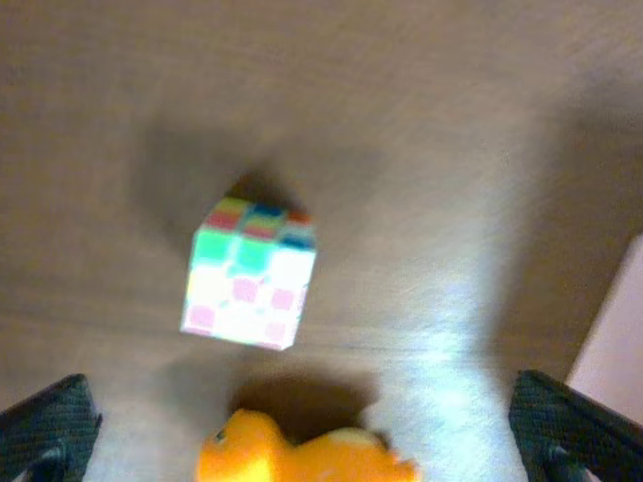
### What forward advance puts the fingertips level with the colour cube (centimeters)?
11.7

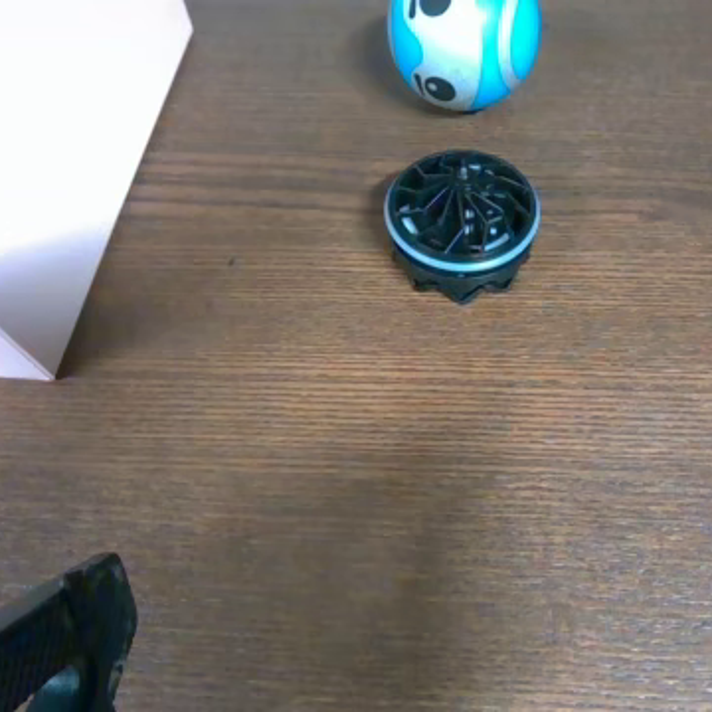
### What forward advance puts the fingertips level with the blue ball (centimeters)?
18.7

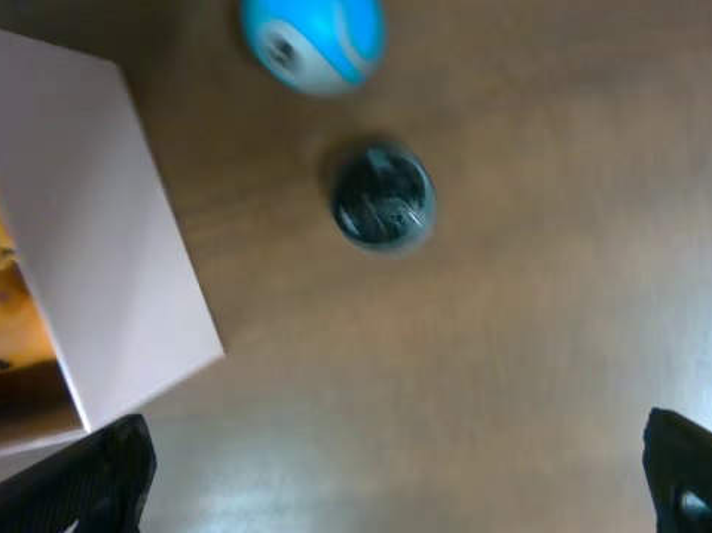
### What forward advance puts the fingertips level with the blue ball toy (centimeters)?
15.1

